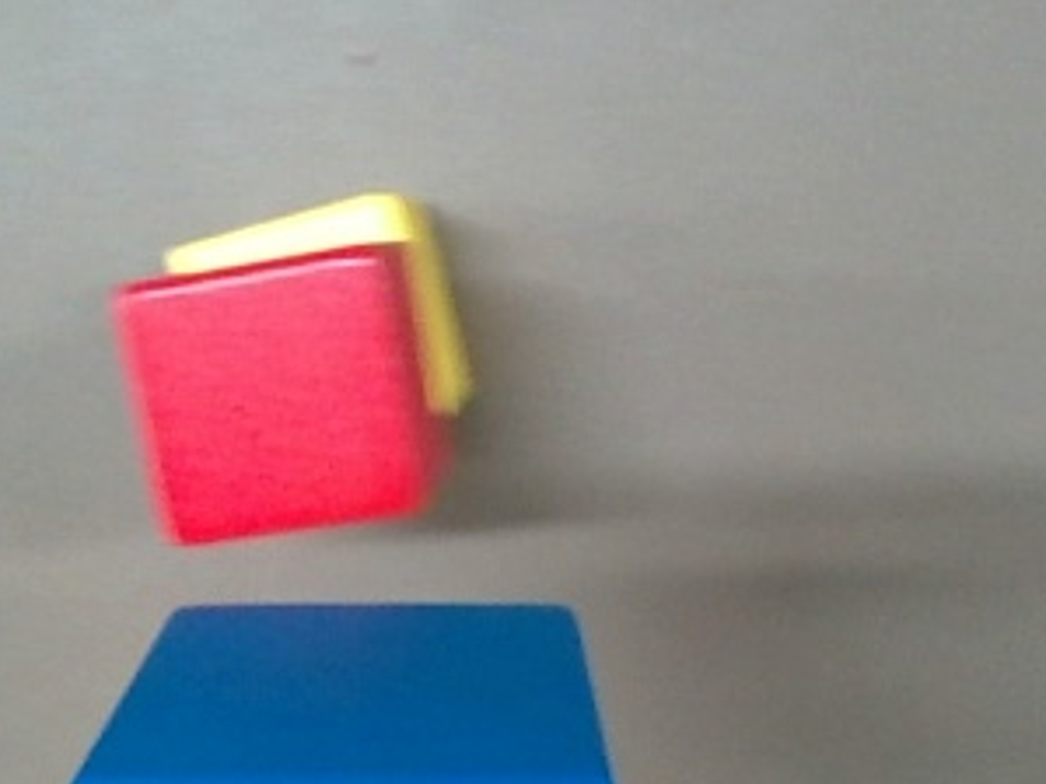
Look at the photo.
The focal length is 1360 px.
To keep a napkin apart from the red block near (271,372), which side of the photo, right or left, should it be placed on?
Right.

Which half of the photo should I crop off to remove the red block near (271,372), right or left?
Left.

